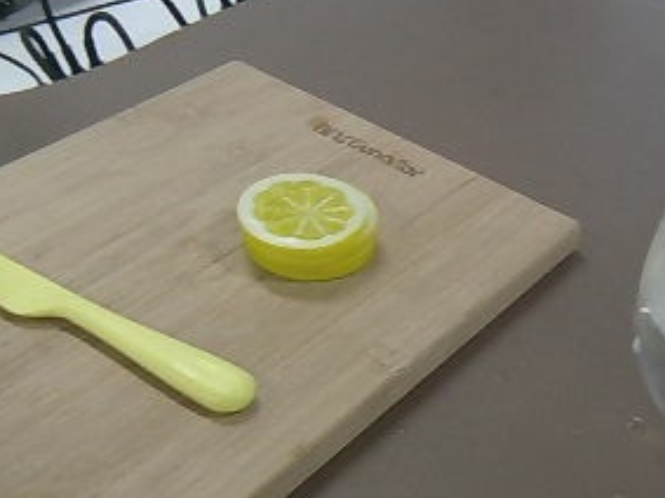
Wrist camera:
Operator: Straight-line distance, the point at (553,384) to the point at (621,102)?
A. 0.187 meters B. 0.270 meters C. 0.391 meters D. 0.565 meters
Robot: B
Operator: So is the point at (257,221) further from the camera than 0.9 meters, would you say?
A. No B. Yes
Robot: A
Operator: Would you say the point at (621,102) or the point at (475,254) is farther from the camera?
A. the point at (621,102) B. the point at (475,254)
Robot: A
